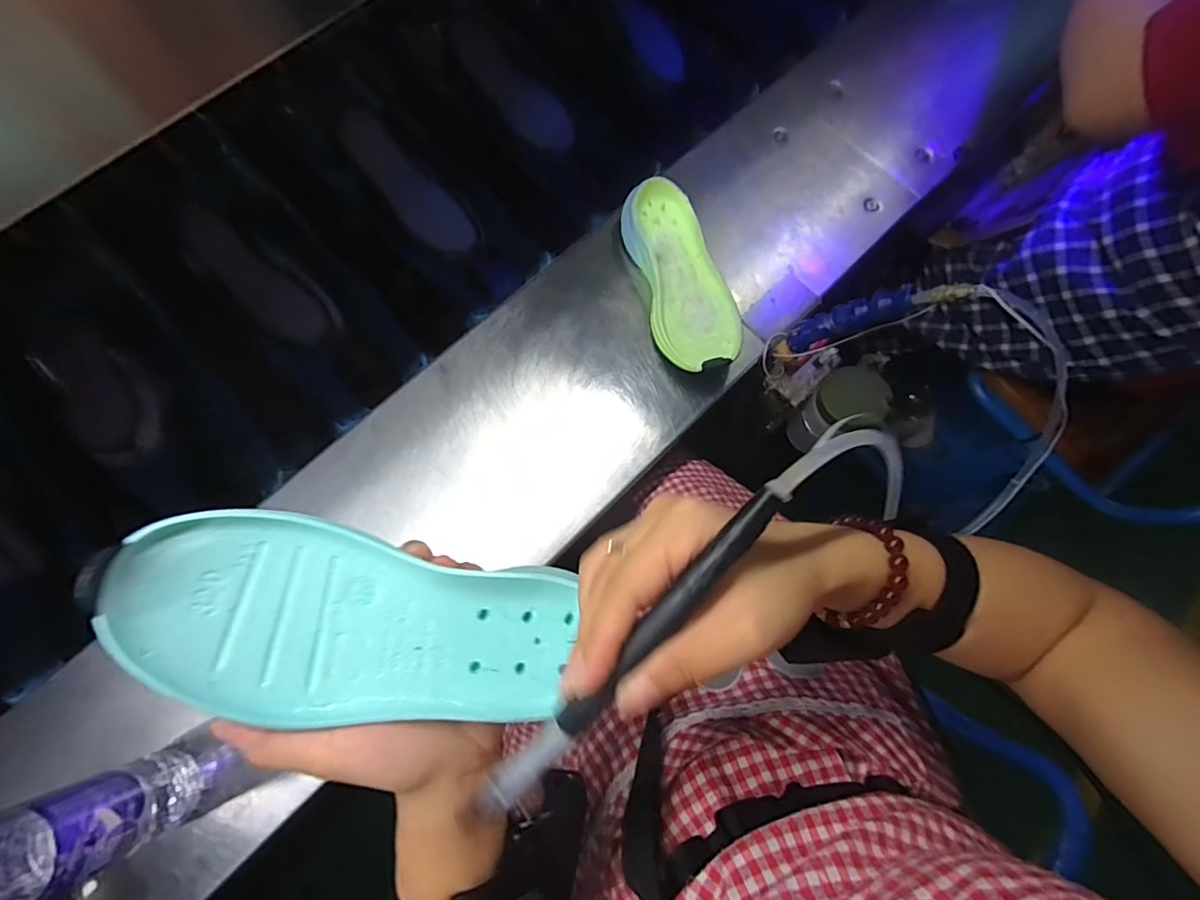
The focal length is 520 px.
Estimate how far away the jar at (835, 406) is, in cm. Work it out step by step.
Edges: (785, 429), (891, 391)
Real size ≈ 13.5 cm
Apparent size = √((891 − 785)² + (429 − 391)²) = 113 px
Depth = focal length × real size ÷ apparent size = 520 × 13.5 ÷ 113 = 62.1 cm
